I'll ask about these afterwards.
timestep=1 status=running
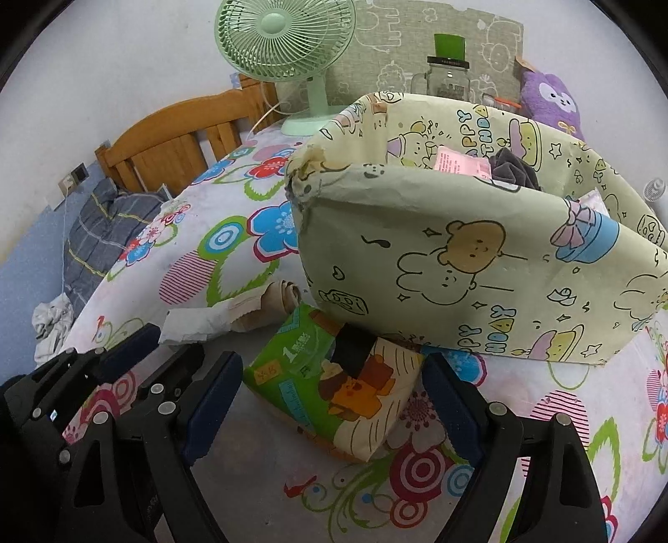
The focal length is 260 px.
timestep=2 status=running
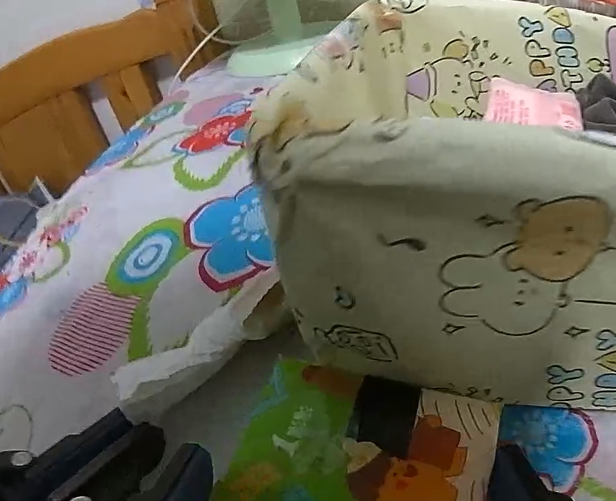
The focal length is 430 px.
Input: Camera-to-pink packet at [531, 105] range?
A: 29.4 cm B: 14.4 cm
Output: B: 14.4 cm
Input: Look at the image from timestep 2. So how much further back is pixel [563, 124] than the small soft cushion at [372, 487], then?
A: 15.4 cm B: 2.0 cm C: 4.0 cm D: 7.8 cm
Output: C: 4.0 cm
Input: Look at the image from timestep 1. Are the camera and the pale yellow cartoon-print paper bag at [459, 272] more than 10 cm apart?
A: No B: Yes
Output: A: No
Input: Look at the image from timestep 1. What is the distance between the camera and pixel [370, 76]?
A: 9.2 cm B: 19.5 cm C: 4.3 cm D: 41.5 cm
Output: D: 41.5 cm
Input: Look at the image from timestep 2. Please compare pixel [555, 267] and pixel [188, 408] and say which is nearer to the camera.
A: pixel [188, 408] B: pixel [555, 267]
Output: B: pixel [555, 267]
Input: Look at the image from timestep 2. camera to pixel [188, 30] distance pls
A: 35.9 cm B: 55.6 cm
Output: B: 55.6 cm
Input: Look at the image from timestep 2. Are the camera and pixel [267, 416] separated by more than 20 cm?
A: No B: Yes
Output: A: No
